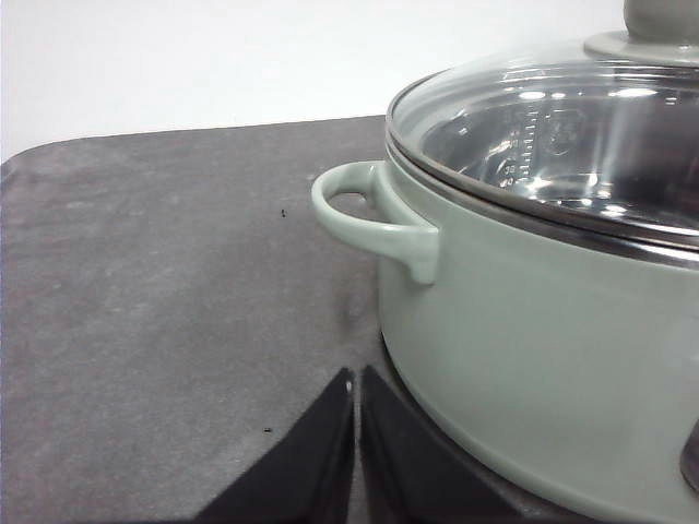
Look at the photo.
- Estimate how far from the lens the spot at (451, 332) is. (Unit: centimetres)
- 20 centimeters
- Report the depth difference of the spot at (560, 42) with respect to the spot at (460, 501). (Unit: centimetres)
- 64 centimeters
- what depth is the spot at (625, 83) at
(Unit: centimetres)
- 31 centimeters
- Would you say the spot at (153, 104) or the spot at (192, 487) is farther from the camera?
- The spot at (153, 104)
